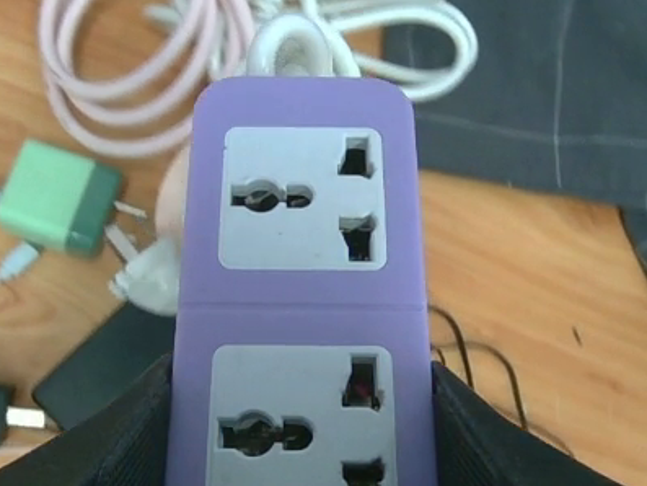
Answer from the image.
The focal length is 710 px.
What's the depth of the dark grey checked cloth in this frame?
A: 121cm
B: 23cm
C: 70cm
D: 41cm
D
What's the socket at (300,172)'s width?
A: 3cm
B: 7cm
A
